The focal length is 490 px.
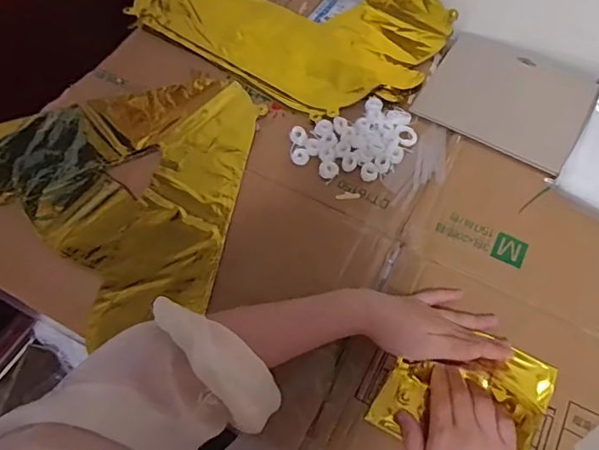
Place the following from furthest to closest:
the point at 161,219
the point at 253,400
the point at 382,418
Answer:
1. the point at 161,219
2. the point at 382,418
3. the point at 253,400

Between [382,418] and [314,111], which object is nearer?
[382,418]

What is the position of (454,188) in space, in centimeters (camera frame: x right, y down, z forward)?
(18.0, -4.2, 55.5)

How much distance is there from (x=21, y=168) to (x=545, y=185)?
61.6 centimetres

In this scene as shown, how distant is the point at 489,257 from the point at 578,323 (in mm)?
107

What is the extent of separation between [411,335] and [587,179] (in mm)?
300

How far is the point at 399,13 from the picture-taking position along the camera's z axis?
0.697 m

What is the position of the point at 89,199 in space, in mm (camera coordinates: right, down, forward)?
(-242, -29, 576)

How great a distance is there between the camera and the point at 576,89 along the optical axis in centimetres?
61.5

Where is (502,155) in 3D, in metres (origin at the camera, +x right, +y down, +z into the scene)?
(0.244, -0.084, 0.573)

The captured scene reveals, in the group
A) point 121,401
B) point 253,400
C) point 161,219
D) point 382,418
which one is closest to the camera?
point 121,401

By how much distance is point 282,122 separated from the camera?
2.008 feet

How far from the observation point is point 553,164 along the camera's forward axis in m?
0.556

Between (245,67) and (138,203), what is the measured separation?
0.776 ft

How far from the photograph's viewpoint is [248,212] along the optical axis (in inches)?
21.82

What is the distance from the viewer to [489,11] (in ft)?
2.054

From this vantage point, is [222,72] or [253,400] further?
[222,72]

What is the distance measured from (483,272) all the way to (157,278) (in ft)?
1.139

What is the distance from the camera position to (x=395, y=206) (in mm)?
552

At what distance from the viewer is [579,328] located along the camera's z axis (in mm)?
478

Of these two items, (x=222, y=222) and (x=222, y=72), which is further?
(x=222, y=72)

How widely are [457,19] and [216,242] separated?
43.5 centimetres

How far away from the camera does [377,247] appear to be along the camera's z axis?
0.530m
